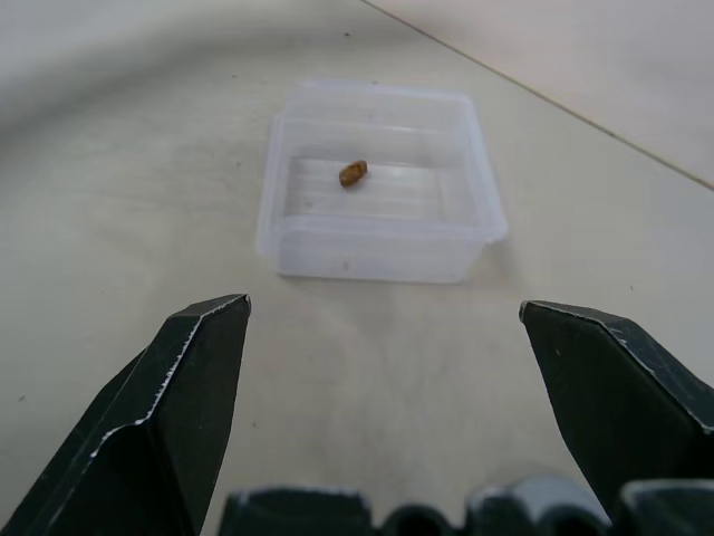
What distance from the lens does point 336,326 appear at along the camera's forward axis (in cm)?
19.7

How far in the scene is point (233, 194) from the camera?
0.238 metres

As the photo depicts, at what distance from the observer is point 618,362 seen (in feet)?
0.229

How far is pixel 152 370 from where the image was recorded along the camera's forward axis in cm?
6.5

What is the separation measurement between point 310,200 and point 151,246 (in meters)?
0.084

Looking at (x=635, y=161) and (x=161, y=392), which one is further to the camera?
(x=635, y=161)

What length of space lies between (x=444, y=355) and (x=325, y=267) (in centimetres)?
7.0

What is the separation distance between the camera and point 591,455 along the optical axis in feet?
0.253

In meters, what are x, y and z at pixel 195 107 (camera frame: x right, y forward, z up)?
(-0.097, 0.276, 0.100)

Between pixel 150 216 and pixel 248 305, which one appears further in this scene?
pixel 150 216

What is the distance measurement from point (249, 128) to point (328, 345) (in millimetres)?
152

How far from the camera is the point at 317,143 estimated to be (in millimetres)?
269

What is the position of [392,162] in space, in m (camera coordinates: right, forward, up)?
(0.026, 0.266, 0.063)

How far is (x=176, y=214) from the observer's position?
0.226 m

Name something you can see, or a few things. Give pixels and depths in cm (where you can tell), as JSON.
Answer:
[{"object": "pellet", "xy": [353, 173], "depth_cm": 24.6}, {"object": "bench", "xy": [113, 201]}, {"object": "box", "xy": [379, 239]}]

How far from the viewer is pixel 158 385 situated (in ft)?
0.203

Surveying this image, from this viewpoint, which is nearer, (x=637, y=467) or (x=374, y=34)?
(x=637, y=467)
